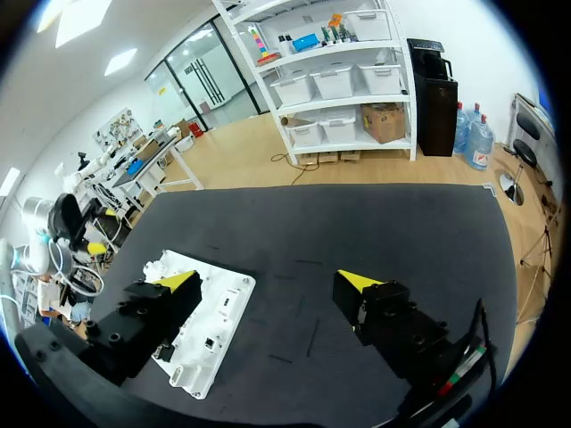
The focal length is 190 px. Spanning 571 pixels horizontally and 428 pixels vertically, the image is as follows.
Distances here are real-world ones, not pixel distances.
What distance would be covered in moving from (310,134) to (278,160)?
0.495m

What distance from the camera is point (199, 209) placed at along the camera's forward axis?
0.524 m

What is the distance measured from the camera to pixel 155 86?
289.5 cm

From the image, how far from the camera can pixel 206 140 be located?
3.329 metres

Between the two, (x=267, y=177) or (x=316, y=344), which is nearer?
(x=316, y=344)

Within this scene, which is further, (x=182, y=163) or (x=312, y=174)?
(x=182, y=163)

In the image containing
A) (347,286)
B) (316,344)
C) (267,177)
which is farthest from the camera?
(267,177)

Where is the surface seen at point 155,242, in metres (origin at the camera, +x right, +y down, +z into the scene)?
(-0.380, 0.104, 0.506)

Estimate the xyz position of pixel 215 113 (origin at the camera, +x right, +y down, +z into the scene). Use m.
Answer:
(-1.214, -1.933, 3.336)

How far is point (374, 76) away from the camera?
0.884 meters

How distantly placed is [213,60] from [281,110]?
2331 mm

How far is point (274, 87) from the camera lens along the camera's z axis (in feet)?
4.130

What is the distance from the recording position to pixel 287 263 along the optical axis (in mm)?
307

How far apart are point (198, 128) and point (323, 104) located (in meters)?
3.284

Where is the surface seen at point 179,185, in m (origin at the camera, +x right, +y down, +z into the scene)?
(-1.366, -0.333, 2.442)

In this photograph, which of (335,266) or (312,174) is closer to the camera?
(335,266)

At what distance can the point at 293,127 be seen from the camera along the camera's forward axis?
4.765ft

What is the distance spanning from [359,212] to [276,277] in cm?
18.5

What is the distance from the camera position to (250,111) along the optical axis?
3144mm

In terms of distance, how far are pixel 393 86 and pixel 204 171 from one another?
2318 millimetres

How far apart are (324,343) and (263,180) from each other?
1620 millimetres

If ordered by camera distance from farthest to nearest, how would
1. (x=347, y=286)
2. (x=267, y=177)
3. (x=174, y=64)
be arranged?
(x=174, y=64), (x=267, y=177), (x=347, y=286)

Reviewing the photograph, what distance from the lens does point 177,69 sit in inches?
100.81
